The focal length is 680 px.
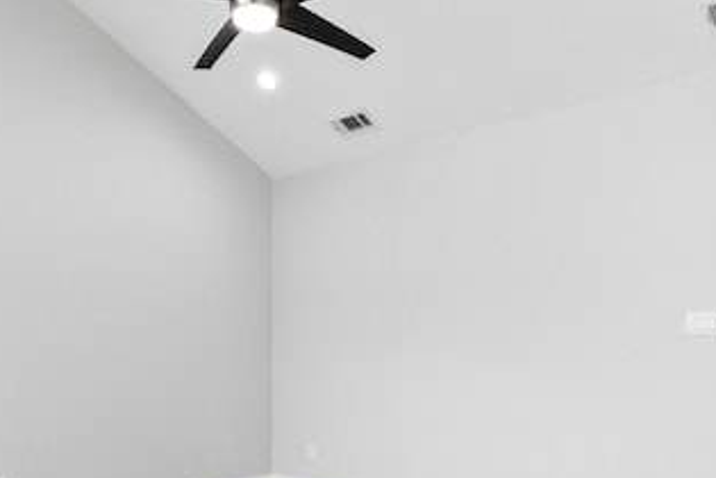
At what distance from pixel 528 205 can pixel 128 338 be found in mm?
2777

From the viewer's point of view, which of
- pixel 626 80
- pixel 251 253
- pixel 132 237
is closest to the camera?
pixel 626 80

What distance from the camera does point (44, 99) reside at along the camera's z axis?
173 inches

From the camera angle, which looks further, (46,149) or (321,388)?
(321,388)

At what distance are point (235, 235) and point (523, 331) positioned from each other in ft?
8.03

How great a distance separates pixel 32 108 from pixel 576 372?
3653mm

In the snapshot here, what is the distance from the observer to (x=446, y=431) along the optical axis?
447 cm

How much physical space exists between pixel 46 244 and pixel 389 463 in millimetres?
2721

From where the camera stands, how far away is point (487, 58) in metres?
4.08

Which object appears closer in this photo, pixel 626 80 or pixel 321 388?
pixel 626 80

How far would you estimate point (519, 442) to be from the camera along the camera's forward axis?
409cm

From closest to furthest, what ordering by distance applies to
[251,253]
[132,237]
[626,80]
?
[626,80]
[132,237]
[251,253]

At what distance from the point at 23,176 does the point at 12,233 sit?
0.36 meters

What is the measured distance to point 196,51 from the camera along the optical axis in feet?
15.5

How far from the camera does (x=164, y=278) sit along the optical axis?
489 cm

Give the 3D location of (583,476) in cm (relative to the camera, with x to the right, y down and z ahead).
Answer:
(129, 137, 378)

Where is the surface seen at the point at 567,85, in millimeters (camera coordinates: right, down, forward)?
(1186, -842, 4069)

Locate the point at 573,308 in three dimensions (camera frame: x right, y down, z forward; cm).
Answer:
(126, 42, 397)

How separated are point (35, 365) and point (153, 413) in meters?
0.91

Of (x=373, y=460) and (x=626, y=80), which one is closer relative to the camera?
(x=626, y=80)

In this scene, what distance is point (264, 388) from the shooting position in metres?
5.51

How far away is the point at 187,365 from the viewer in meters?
4.94

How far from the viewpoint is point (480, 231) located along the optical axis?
177 inches
